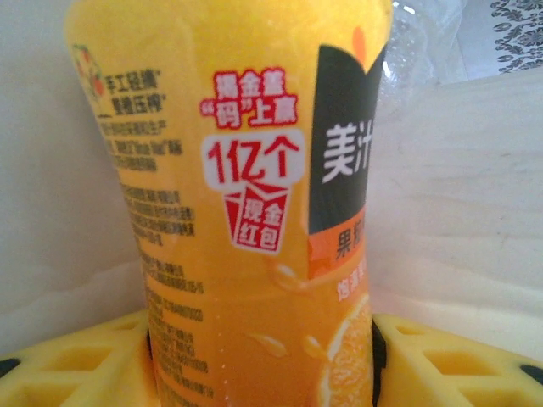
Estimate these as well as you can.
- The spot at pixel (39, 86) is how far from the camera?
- About 6.9cm.
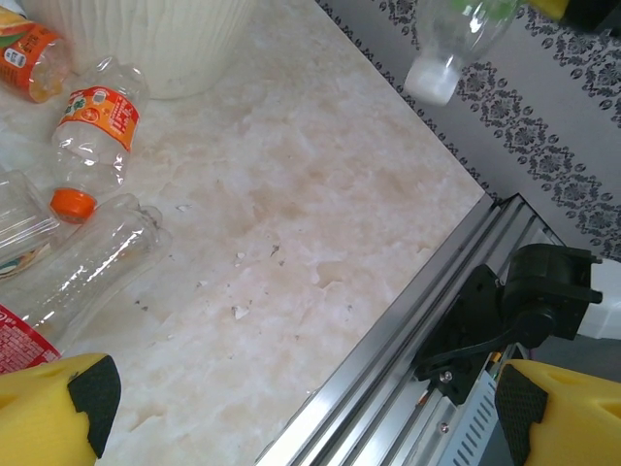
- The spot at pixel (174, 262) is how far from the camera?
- About 34.4cm.
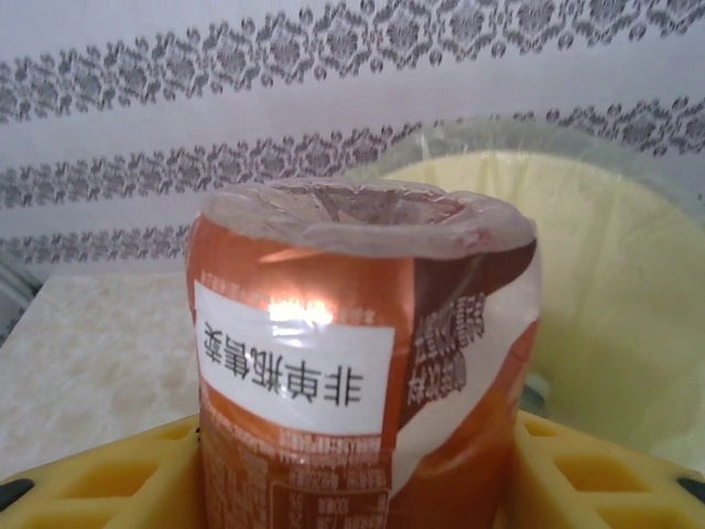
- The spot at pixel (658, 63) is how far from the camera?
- About 40.6cm.
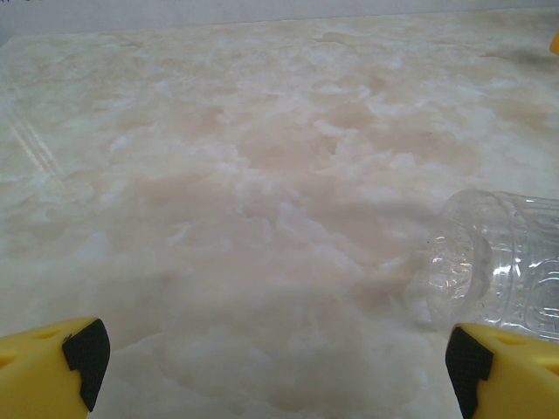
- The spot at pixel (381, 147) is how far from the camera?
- About 24.2cm.
